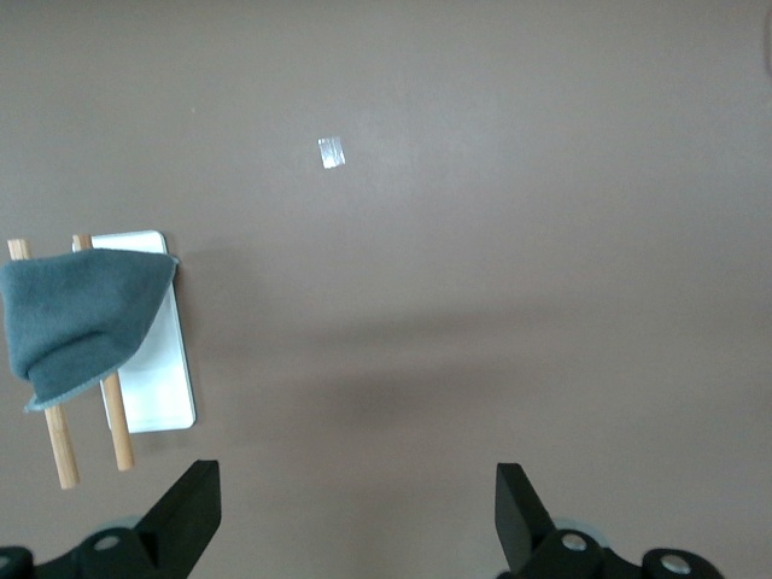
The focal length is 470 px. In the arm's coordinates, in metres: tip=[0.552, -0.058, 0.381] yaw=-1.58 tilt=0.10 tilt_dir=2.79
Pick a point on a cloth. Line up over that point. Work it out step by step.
Cloth: at (81, 308)
Where the gripper would land: (391, 287)
Error right in the picture ~ -0.282 m
Error up in the picture ~ 0.006 m, ignoring height (the point only appears below the landing spot because of the viewpoint)
Picture right, in the arm's axes = (cos(yaw), sin(yaw)) = (cos(-1.58), sin(-1.58)) = (-0.009, -1.000)
Picture up, in the arm's axes = (-sin(yaw), cos(yaw)) = (1.000, -0.009)
Move = error right * picture right + error up * picture up = -0.282 * (-0.009, -1.000) + 0.006 * (1.000, -0.009) = (0.009, 0.282) m
Goal = tip + move = (0.552, -0.058) + (0.009, 0.282) = (0.561, 0.224) m
Length of the move = sqrt(0.009**2 + 0.282**2) = 0.282 m
Lined up before the move (within 0.02 m)? 0.282 >= 0.02, so no
